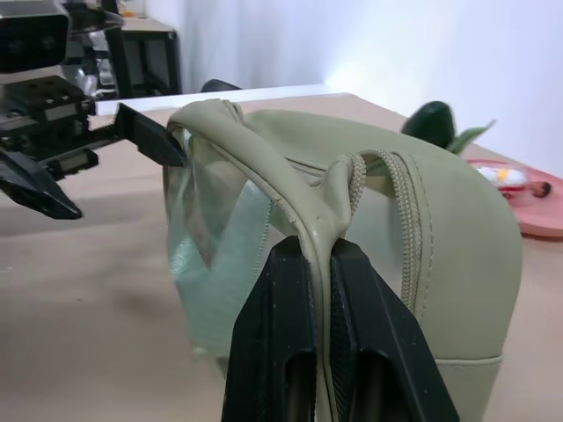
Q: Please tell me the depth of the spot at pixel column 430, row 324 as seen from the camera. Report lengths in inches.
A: ~4.1 in.
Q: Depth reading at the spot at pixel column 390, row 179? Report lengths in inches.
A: ~4.2 in.
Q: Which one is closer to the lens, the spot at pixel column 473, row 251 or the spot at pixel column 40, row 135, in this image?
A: The spot at pixel column 473, row 251.
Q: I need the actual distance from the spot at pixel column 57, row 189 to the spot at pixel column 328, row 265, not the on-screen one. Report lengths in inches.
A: ~6.4 in.
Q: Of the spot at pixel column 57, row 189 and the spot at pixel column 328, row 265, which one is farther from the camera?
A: The spot at pixel column 57, row 189.
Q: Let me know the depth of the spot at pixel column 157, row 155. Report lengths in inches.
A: ~9.1 in.
